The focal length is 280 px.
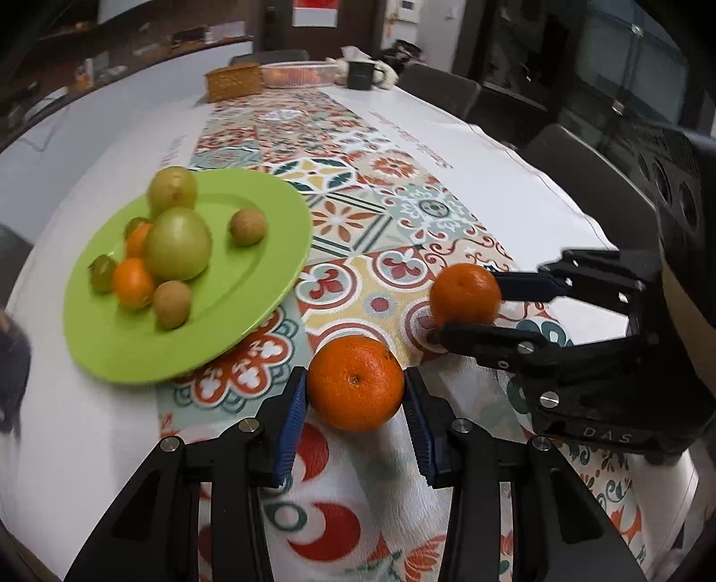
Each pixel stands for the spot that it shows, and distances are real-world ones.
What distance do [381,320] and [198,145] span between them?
403mm

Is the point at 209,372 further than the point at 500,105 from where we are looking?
No

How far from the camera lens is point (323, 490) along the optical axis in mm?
109

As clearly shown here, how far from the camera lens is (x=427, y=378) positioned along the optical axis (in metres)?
0.149

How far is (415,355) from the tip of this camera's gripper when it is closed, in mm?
45

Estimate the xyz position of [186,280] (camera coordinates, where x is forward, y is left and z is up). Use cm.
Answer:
(16.7, 11.8, 1.7)

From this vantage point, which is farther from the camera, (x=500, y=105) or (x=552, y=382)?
(x=500, y=105)

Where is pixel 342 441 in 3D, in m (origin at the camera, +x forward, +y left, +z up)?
(0.125, 0.006, -0.068)

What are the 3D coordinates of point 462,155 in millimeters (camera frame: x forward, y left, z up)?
(366, -170, 236)

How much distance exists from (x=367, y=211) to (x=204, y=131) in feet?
1.265

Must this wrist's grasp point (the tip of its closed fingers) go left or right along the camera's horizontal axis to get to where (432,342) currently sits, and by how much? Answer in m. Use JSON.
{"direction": "right", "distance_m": 0.048}

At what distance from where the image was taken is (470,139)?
435mm

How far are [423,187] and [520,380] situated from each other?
24.4cm

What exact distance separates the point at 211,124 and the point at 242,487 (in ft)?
1.893

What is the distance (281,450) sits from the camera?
0.069m

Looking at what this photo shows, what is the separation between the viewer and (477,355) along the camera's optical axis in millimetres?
116

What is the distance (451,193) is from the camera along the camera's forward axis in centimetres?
27.8

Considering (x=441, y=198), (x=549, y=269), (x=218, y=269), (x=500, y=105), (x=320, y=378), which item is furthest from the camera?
(x=500, y=105)

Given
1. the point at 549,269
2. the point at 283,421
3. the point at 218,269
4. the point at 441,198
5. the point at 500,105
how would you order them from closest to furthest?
1. the point at 283,421
2. the point at 549,269
3. the point at 218,269
4. the point at 441,198
5. the point at 500,105

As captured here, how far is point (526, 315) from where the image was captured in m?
0.184

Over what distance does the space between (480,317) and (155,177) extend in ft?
0.873

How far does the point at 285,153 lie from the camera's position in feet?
0.998

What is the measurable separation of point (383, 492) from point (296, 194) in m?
0.213

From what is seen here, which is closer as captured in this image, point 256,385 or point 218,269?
point 256,385

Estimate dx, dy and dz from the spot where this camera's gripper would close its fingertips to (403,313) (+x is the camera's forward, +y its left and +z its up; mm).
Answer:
(43, -32, 29)

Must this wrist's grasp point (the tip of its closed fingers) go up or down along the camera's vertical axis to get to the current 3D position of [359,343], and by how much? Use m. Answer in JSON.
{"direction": "up", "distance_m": 0.019}

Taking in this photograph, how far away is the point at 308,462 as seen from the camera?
0.116 m
